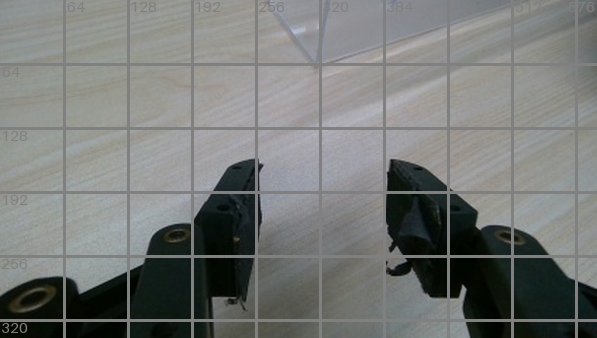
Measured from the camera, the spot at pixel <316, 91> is 162 mm away.
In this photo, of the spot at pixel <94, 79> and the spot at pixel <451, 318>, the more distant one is the spot at pixel <94, 79>.
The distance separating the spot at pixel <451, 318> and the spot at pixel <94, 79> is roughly 194 mm.
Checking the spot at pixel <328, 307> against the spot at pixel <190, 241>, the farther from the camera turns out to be the spot at pixel <328, 307>.
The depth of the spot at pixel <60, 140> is 136 mm.
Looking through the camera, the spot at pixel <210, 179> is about 133 mm away.
